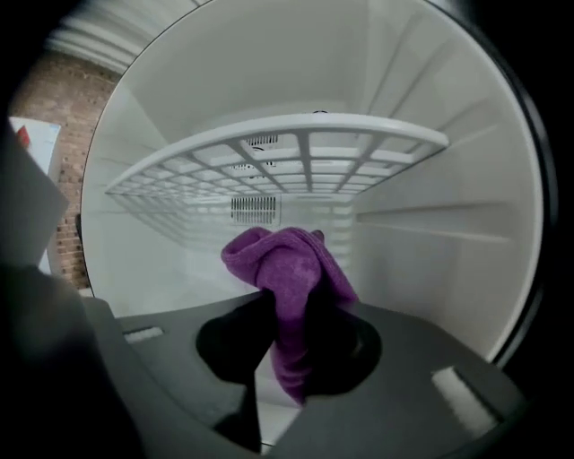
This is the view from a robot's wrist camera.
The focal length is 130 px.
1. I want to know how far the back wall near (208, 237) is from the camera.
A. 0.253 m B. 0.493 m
A
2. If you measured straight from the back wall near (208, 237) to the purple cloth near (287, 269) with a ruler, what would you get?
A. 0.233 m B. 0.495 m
A
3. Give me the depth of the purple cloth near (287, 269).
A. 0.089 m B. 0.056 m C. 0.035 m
A
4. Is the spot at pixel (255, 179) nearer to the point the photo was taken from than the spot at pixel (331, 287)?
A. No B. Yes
A
